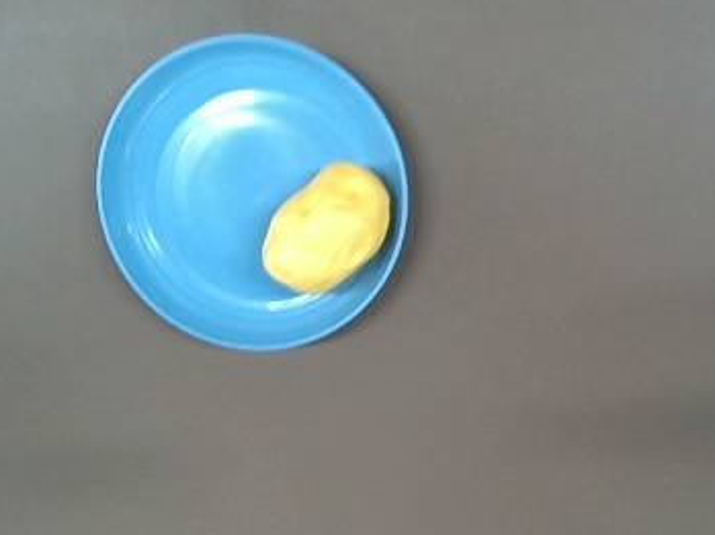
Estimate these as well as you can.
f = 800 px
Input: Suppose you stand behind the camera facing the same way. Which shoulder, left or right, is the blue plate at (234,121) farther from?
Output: right
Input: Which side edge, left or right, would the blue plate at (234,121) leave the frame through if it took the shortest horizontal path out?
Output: left
